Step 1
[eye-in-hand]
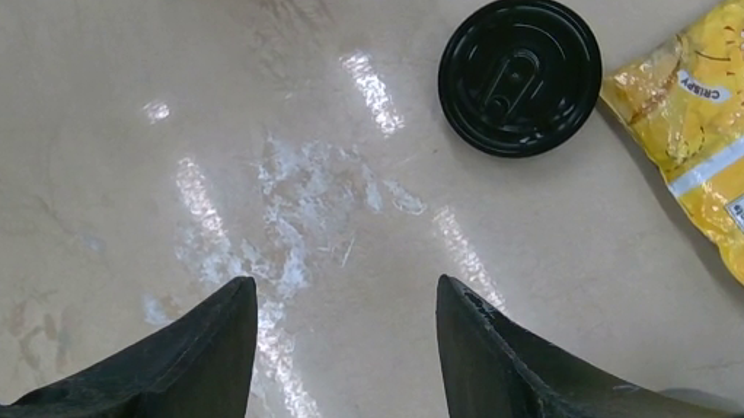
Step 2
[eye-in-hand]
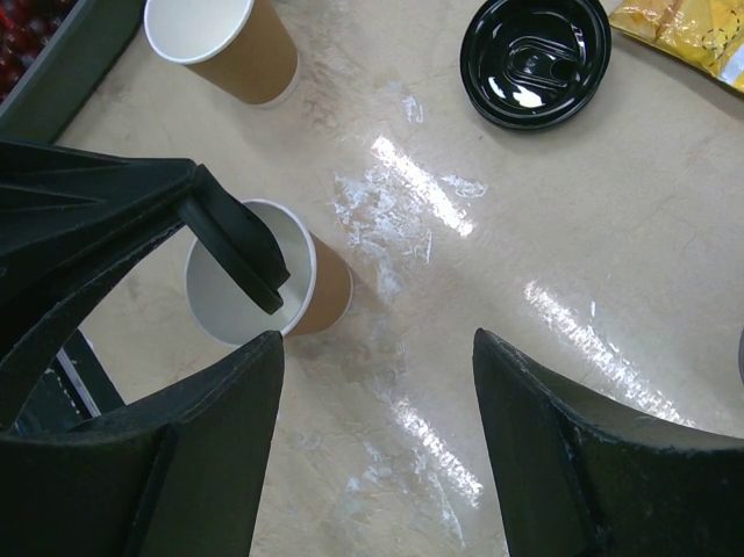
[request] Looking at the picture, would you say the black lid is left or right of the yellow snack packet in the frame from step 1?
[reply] left
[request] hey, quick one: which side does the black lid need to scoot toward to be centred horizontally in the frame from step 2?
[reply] left
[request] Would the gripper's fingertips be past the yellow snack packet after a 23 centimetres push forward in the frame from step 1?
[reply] yes
